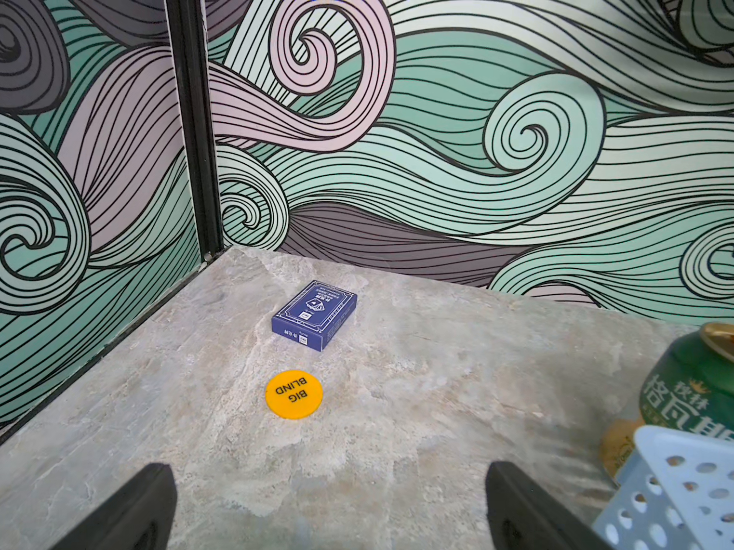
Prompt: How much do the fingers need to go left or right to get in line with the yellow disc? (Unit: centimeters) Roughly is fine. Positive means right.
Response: -3

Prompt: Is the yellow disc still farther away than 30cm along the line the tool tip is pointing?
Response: no

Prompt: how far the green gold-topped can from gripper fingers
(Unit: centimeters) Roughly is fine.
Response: 23

